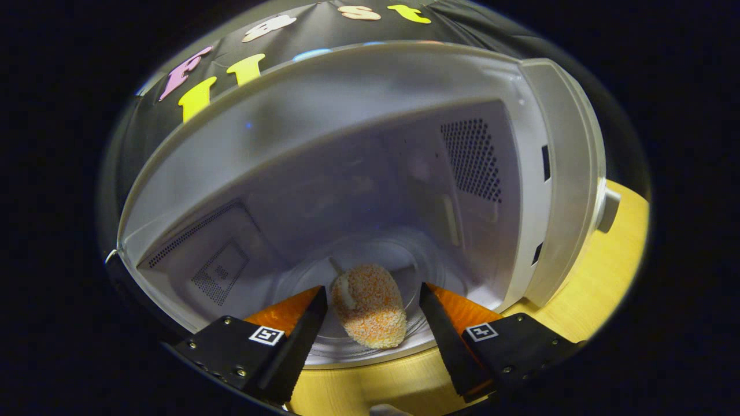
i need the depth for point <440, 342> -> 3.0 inches.
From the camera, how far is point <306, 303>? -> 4.3 inches.
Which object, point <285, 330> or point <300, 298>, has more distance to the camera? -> Point <300, 298>.
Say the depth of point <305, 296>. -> 4.8 inches.
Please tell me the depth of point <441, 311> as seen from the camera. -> 3.7 inches.
